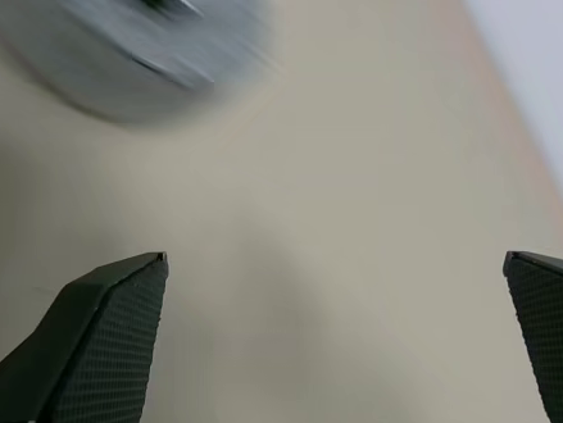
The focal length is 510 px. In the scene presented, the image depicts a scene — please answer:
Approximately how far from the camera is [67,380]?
0.061 m

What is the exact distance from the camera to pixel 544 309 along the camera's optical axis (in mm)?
86

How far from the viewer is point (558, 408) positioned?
0.080 meters

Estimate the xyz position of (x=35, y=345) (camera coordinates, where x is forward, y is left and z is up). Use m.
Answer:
(0.065, 0.032, -0.017)

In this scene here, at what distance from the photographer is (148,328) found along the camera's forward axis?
0.301ft

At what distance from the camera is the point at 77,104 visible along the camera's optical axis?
0.150 metres

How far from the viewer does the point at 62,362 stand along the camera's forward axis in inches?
2.46

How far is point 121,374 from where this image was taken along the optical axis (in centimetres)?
7.6

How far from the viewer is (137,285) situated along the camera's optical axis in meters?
0.086

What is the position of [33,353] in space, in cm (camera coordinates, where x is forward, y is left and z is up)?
(6.4, 3.1, -1.8)

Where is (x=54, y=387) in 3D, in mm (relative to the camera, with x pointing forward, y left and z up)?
(60, 27, -21)

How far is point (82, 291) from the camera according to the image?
74 millimetres
